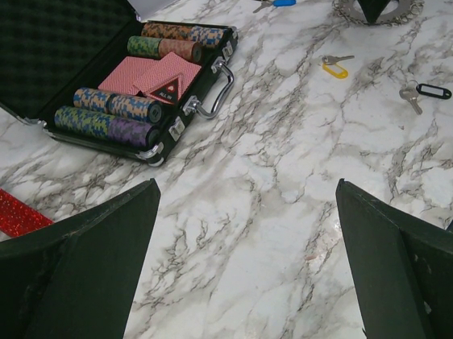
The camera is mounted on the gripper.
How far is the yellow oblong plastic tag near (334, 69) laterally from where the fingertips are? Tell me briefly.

13 centimeters right, roughly.

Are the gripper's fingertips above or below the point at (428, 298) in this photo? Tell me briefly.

The gripper's fingertips appear above the point at (428, 298) in the photo.

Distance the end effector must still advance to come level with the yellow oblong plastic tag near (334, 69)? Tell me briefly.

Still 35 centimeters.

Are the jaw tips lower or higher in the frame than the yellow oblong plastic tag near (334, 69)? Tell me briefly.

In the frame, the jaw tips appear lower than the yellow oblong plastic tag near (334, 69).

